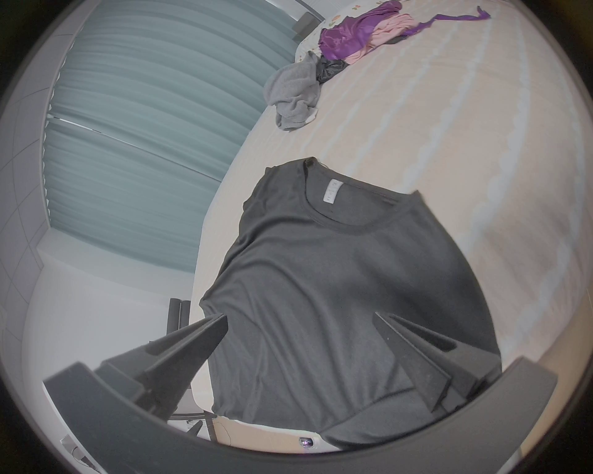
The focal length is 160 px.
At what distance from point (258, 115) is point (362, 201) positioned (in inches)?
61.24

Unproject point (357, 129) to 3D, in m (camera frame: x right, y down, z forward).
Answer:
(0.091, -0.159, 0.200)

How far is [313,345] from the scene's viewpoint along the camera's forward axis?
5.96 inches

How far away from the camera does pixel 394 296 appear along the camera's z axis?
0.108 meters

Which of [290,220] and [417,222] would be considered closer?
[417,222]

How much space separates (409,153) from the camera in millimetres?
134

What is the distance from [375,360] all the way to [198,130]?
68.77 inches

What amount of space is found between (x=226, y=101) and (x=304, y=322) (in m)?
1.654

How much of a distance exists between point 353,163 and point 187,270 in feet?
9.311

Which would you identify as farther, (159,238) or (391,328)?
(159,238)

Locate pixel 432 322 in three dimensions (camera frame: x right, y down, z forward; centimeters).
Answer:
(9.3, 5.8, 8.0)

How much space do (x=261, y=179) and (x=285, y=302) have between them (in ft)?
0.977

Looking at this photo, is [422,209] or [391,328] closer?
[391,328]

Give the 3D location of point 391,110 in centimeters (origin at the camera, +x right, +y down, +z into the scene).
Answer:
(12.8, -16.9, 15.9)

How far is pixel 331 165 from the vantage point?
0.722 feet

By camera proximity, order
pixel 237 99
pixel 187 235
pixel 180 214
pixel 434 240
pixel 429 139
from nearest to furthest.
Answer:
pixel 434 240, pixel 429 139, pixel 237 99, pixel 180 214, pixel 187 235

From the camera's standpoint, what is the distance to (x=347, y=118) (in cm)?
22.3

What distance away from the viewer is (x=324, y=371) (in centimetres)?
13.0

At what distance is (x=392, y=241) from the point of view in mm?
123

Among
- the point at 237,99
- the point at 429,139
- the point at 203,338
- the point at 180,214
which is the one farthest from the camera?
the point at 180,214

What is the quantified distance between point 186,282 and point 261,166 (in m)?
2.479

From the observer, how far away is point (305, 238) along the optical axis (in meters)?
0.212

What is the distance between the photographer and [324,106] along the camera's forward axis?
0.965ft
